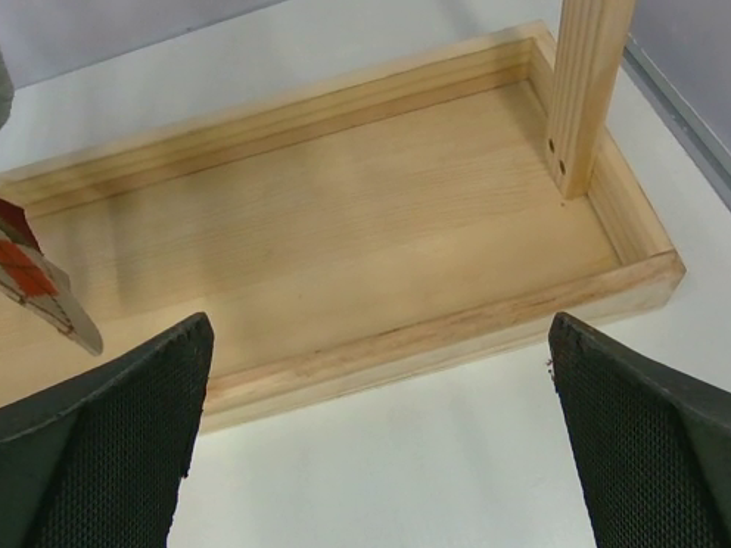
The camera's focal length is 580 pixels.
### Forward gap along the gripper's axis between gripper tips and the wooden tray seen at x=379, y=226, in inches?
Looking down the gripper's axis, the fingertips are behind the wooden tray seen at x=379, y=226 by 8.5 in.

